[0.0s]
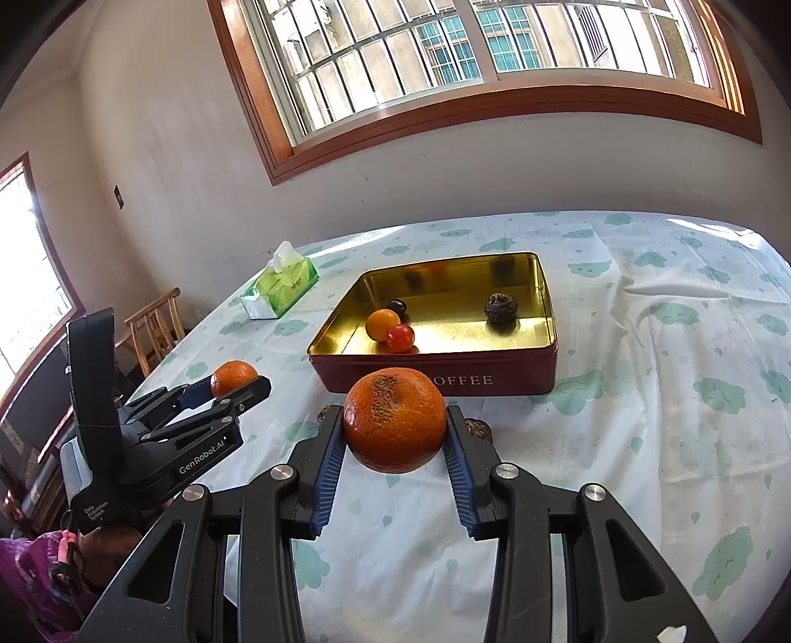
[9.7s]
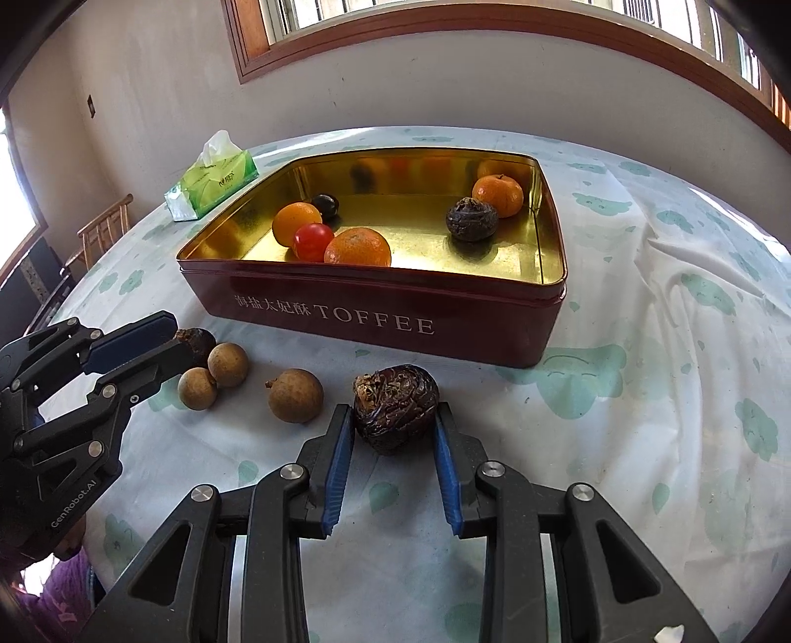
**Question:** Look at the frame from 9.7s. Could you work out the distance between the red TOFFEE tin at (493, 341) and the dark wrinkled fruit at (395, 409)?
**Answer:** About 2.1 inches.

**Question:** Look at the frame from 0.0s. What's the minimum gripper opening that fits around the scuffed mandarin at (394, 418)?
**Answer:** About 1.5 inches across.

